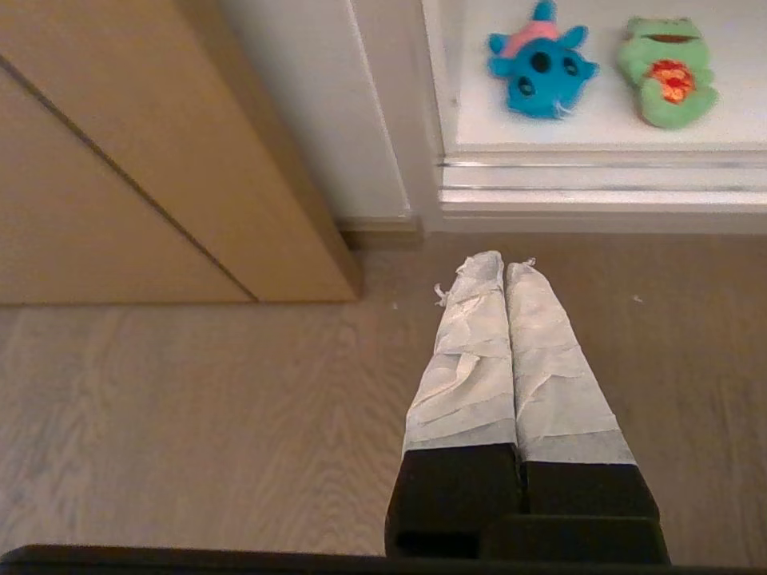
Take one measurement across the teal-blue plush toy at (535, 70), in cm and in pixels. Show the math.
True size ≈ 15.8 cm
Edges: (506, 91), (586, 35)
Size in the image = √((586 − 506)² + (91 − 35)²) = 98 px
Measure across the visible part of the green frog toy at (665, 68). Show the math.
True size ≈ 12.0 cm
Edges: (632, 84), (707, 49)
Size in the image = √((707 − 632)² + (84 − 49)²) = 83 px
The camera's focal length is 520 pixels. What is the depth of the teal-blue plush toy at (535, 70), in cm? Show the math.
Depth = focal length × true size ÷ size in the image = 520 × 15.8 ÷ 98 = 83.8 cm
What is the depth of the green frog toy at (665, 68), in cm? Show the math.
Depth = focal length × true size ÷ size in the image = 520 × 12.0 ÷ 83 = 75.2 cm
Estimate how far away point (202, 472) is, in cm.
74.0
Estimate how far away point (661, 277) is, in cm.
80.1
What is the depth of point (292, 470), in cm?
72.8
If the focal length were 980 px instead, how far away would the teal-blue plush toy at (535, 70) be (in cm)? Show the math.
Depth = focal length × true size ÷ size in the image = 980 × 15.8 ÷ 98 = 158.0 cm
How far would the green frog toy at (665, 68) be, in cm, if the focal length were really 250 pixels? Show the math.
Depth = focal length × true size ÷ size in the image = 250 × 12.0 ÷ 83 = 36.1 cm
